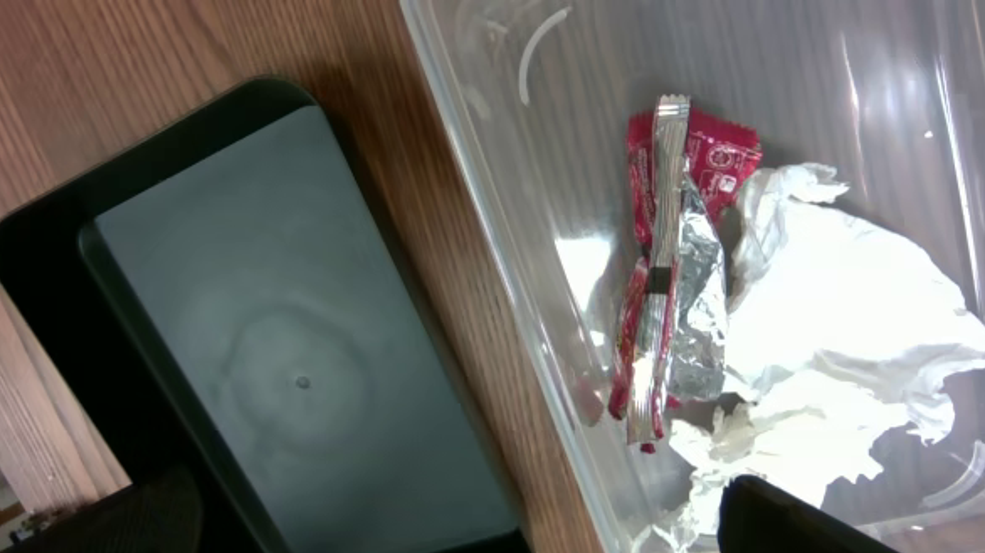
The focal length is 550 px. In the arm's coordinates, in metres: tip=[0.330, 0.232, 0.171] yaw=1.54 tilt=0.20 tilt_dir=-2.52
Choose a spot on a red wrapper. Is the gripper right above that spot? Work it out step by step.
Red wrapper: at (723, 153)
Going straight down, the gripper lands at: (504, 269)
Offset right in the image ≈ 0.080 m
Offset up in the image ≈ 0.055 m
Image right, in the arm's axes = (cos(yaw), sin(yaw)) = (cos(1.54), sin(1.54)) = (0.031, 1.000)
Image up, in the arm's axes = (-sin(yaw), cos(yaw)) = (-1.000, 0.031)
Move = offset right · image right + offset up · image up = 0.080 · (0.031, 1.000) + 0.055 · (-1.000, 0.031) = (-0.053, 0.082) m
Goal = tip + move = (0.330, 0.232) + (-0.053, 0.082) = (0.277, 0.314) m
Distance to move = √((-0.053)² + 0.082²) = 0.098 m
Lined up (within 0.02 m)? 0.098 ≥ 0.02, so no
